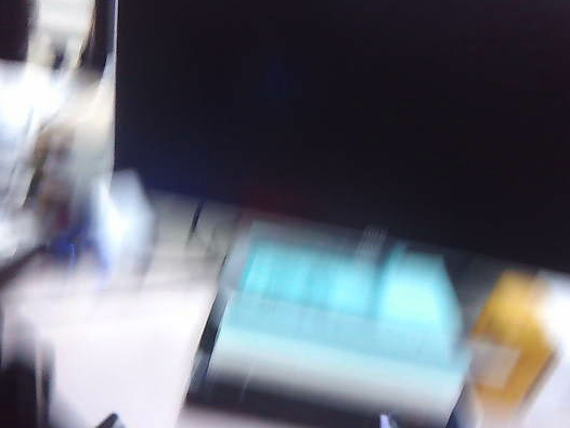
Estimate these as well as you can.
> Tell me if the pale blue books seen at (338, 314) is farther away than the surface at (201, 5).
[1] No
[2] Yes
[2] Yes
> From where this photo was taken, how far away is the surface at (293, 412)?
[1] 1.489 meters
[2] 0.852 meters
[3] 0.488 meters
[3] 0.488 meters
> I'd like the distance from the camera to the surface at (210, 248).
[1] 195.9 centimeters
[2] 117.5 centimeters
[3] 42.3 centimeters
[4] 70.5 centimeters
[4] 70.5 centimeters
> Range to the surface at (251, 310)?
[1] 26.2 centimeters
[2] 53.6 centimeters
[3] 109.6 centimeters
[2] 53.6 centimeters
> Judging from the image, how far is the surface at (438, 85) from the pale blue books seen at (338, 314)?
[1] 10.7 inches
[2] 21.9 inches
[1] 10.7 inches
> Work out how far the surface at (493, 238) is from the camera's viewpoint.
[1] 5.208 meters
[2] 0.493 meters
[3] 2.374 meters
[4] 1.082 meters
[2] 0.493 meters
